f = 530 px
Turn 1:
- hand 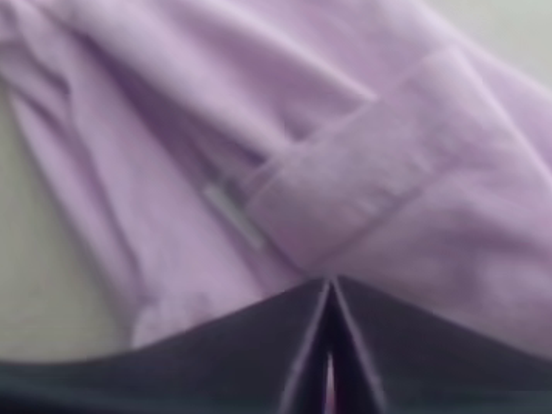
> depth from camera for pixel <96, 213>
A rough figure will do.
18 cm, roughly.
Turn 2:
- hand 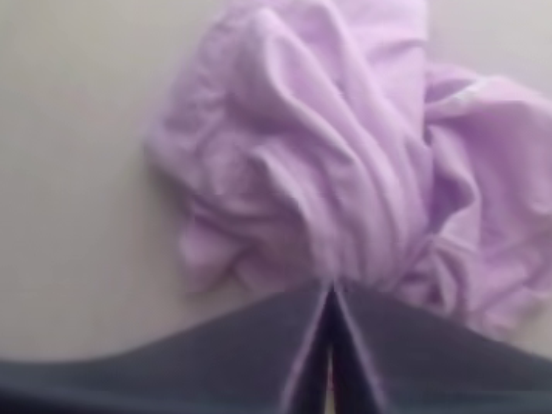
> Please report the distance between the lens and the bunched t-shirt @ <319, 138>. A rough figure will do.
Somewhere near 22 cm.
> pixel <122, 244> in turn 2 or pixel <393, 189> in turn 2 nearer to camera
pixel <393, 189> in turn 2
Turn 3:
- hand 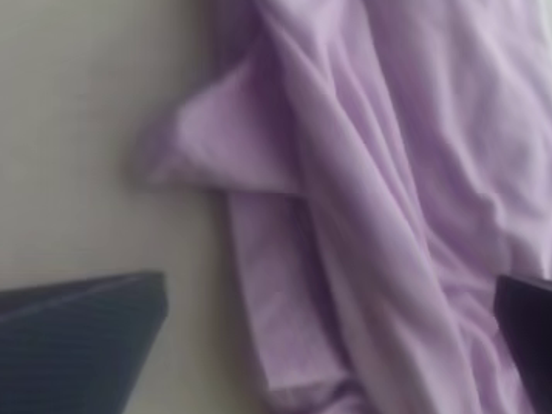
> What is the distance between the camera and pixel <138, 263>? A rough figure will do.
Somewhere near 20 cm.
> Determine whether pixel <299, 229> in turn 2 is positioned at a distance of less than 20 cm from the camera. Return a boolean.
False
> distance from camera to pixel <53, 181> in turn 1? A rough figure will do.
Estimated at 19 cm.
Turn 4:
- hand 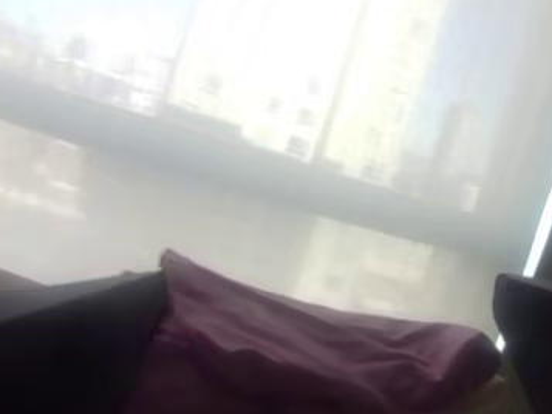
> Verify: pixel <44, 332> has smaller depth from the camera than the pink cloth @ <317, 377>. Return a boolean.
True
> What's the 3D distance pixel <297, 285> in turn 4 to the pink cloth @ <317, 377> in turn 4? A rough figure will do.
I get 38 cm.
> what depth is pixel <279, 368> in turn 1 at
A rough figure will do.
That's 6 cm.
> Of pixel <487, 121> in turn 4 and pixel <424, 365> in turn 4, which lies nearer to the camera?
Pixel <424, 365> in turn 4 is in front.
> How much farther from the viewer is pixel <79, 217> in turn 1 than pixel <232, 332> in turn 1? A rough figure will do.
My estimate is 11 cm.
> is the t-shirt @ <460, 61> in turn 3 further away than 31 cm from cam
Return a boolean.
False
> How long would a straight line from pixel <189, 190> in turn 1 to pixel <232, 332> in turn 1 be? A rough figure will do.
Roughly 10 cm.
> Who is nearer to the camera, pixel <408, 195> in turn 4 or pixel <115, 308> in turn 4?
Pixel <115, 308> in turn 4 is in front.
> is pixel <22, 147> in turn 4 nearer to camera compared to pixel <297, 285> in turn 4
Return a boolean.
True
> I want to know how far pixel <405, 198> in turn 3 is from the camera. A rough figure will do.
Pixel <405, 198> in turn 3 sits about 18 cm away.
